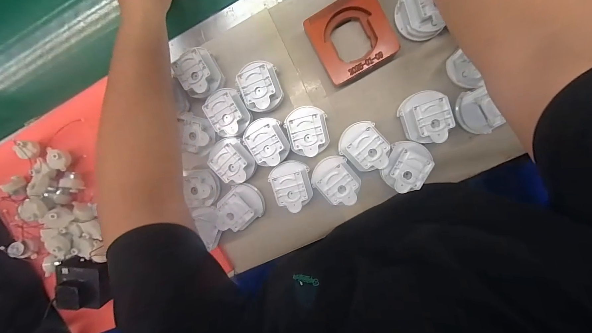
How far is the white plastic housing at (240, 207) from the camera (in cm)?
38.7
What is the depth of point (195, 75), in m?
0.35
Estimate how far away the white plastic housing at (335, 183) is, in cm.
36.9
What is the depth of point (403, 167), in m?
0.34
